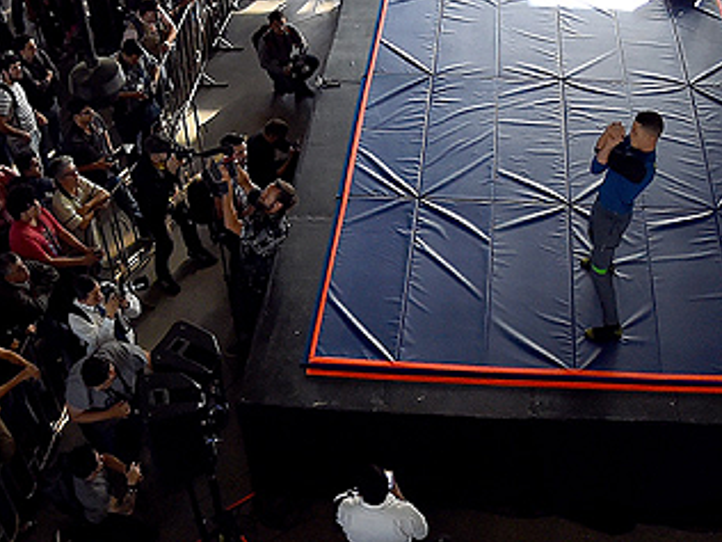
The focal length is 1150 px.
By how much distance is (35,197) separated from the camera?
7.86 meters

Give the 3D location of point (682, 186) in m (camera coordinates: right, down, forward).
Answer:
(2.50, -0.66, 8.95)

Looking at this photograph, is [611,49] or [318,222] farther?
[611,49]

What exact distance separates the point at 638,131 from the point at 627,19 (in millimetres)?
5206

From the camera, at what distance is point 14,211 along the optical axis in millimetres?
7654

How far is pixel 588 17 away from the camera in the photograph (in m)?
11.5

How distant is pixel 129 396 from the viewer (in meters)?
7.02

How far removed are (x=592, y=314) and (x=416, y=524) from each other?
2.40 metres

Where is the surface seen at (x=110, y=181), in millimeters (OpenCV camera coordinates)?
(-1997, -713, 9105)

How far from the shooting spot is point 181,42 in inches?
444

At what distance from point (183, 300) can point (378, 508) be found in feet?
12.3

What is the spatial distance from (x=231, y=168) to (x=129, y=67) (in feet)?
6.50

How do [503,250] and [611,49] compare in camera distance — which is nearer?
[503,250]

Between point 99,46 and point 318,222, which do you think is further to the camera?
point 99,46

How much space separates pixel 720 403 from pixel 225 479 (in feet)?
10.7

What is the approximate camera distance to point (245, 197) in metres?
8.00

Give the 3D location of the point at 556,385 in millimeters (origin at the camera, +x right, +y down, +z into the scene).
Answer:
(1224, 713, 7234)

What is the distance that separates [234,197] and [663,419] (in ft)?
10.6

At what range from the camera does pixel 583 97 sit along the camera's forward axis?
10.2 metres

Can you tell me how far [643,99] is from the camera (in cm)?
1015

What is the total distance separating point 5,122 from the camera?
8.75 meters
